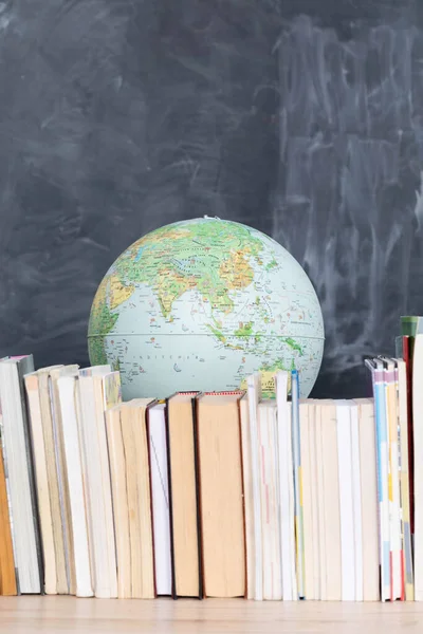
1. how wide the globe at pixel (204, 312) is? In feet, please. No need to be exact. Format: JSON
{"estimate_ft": 1}
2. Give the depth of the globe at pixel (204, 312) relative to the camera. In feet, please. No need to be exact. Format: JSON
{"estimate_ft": 5}
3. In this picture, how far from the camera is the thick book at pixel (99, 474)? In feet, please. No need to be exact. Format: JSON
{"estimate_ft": 4}
